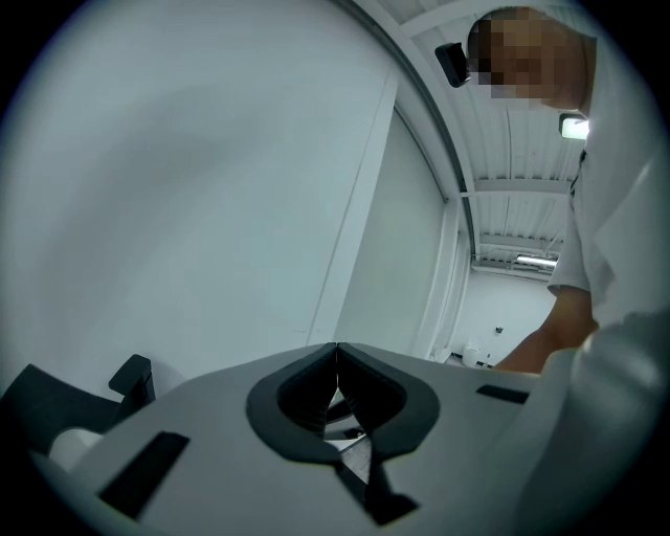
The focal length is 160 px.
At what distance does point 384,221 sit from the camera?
88.1 cm

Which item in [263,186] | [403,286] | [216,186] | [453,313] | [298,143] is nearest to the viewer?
[216,186]

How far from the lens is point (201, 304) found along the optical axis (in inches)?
9.80

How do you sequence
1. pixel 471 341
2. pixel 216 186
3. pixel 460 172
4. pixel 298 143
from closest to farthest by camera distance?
pixel 216 186 < pixel 298 143 < pixel 460 172 < pixel 471 341

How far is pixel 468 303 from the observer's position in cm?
343.5

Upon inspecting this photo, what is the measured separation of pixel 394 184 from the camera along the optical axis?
924mm

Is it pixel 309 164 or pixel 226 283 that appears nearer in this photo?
pixel 226 283

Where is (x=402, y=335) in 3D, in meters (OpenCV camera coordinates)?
(0.599, 0.605, 1.287)

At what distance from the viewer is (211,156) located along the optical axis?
0.734ft

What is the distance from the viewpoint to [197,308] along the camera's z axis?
244 mm

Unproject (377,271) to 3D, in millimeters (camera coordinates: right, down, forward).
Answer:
(239, 21, 880)

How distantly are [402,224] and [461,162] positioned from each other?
49.15 inches

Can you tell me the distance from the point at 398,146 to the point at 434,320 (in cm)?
175.6

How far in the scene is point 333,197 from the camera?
422 mm

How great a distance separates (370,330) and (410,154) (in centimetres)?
139.6

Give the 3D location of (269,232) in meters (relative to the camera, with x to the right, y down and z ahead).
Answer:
(-0.144, -0.077, 0.326)

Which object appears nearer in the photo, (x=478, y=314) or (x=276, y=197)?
(x=276, y=197)

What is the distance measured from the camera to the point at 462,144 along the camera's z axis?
105.4cm

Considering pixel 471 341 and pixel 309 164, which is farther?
pixel 471 341

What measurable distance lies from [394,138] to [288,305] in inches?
49.33

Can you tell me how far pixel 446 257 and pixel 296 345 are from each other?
193.2 centimetres

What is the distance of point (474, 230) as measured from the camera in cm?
230.3

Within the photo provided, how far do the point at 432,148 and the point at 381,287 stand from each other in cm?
144.2
